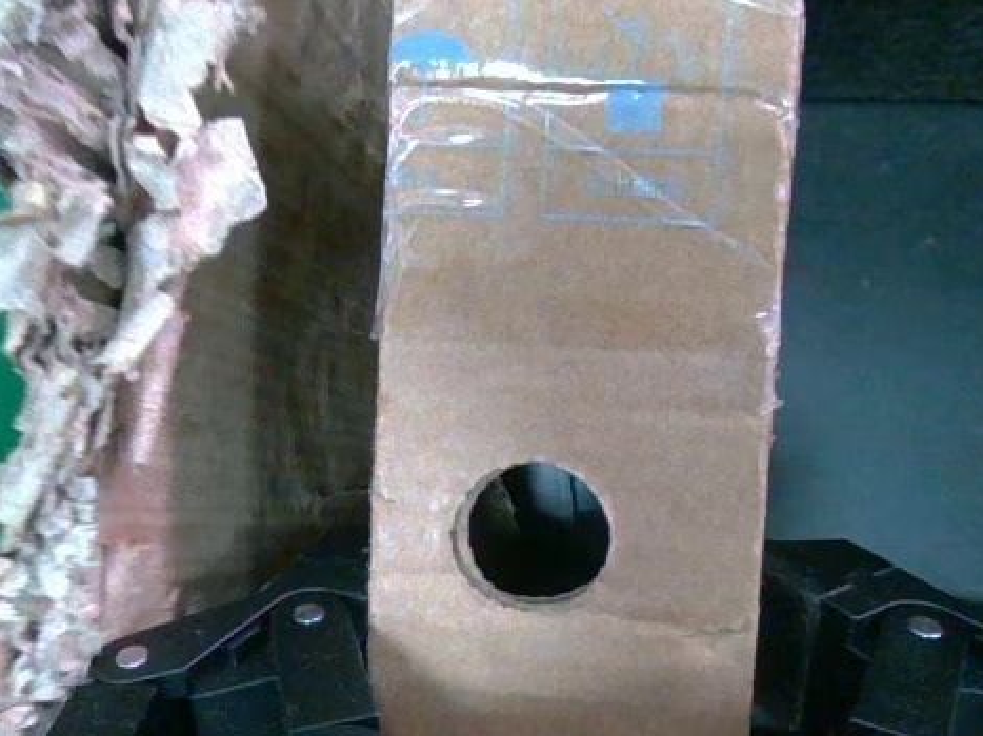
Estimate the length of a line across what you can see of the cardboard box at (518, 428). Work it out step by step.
Real size ~ 5.0 cm
Edge pixels: (378, 422), (771, 441)
Size in pixels = sqrt((771 - 378)**2 + (441 - 422)**2) = 393 px
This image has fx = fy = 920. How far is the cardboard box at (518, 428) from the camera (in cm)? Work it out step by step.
Distance from the camera = focal length * real size / size in pixels = 920 * 5.0 / 393 = 11.7 cm
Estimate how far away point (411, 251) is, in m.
0.119
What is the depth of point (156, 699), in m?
0.107
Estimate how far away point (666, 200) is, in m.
0.115
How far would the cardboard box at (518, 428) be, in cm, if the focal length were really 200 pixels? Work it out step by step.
Distance from the camera = focal length * real size / size in pixels = 200 * 5.0 / 393 = 2.5 cm
